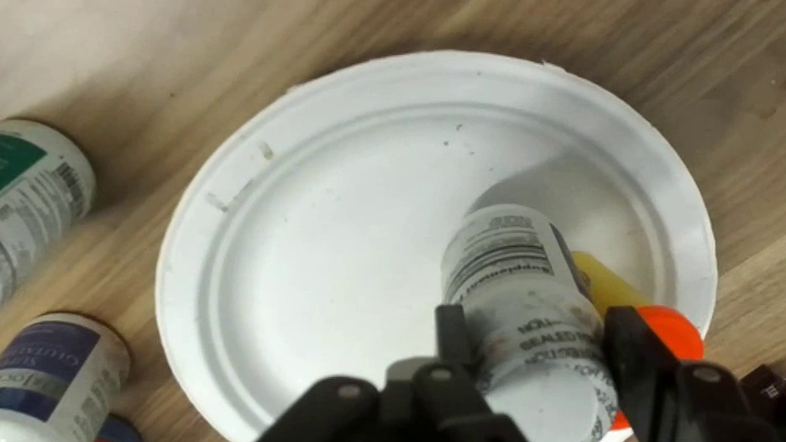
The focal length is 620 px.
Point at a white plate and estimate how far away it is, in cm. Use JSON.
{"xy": [425, 136], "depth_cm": 21.6}
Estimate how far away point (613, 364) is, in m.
0.16
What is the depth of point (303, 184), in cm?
22.0
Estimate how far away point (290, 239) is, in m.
0.24
